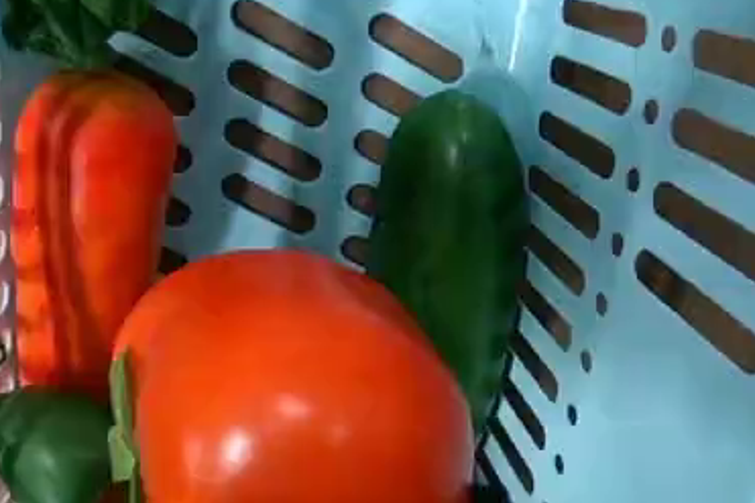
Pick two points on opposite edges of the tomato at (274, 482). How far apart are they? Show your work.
True size ≈ 5.7 cm
Edges: (143, 497), (470, 460)
Apparent size = √((470 - 143)² + (497 - 460)²) = 329 px
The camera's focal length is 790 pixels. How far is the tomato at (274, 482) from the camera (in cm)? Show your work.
Distance from the camera = focal length · true size / apparent size = 790 · 5.7 / 329 = 13.7 cm
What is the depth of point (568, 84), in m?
0.22
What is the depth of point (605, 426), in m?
0.20
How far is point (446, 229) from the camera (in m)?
0.23
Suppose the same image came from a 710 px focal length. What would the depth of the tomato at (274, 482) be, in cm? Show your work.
Distance from the camera = focal length · true size / apparent size = 710 · 5.7 / 329 = 12.3 cm
